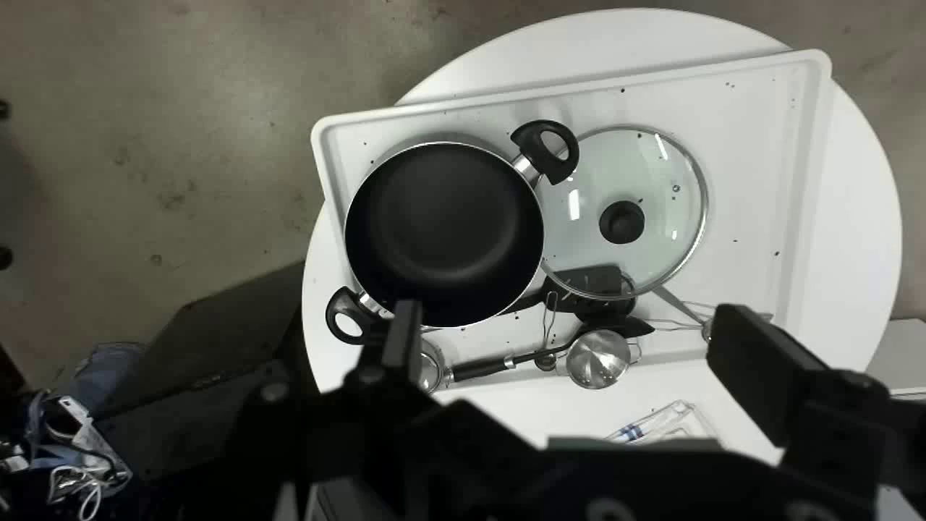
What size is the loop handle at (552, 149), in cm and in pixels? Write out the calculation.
Physical size ≈ 7.6 cm
Edge pixels: (527, 123), (573, 171)
Size in the image = √((573 - 527)² + (171 - 123)²) = 66 px
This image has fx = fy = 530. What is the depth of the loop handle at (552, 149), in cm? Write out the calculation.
Distance = focal length · physical size / size in the image = 530 · 7.6 / 66 = 61.0 cm
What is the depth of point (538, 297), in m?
0.807
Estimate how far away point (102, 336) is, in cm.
163.9
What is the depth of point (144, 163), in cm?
142.8
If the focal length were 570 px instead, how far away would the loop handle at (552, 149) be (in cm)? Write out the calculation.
Distance = focal length · physical size / size in the image = 570 · 7.6 / 66 = 65.6 cm
